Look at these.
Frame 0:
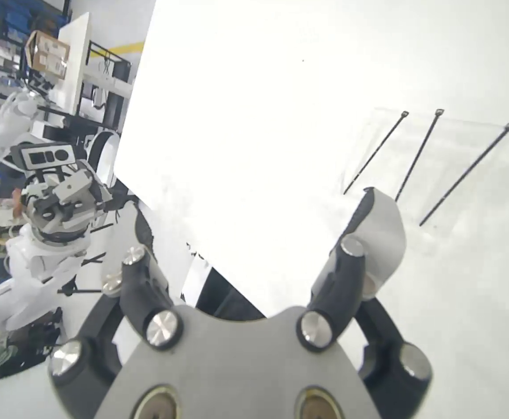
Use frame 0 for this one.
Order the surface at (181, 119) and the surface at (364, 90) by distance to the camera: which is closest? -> The surface at (364, 90).
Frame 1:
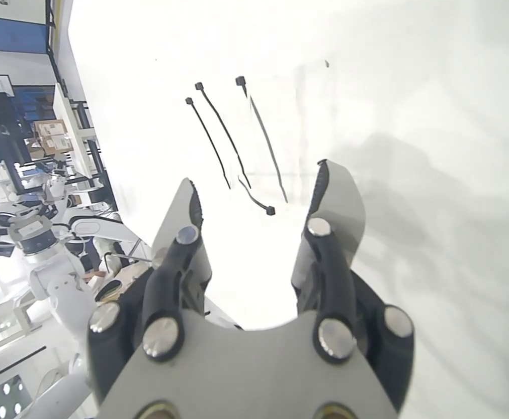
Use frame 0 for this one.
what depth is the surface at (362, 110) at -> 23.3 cm.
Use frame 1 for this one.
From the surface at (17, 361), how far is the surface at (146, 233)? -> 514.6 cm.
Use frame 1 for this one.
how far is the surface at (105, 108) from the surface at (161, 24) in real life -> 37.4 cm.
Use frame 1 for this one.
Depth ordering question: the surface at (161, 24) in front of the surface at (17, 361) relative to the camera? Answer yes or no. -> Yes.
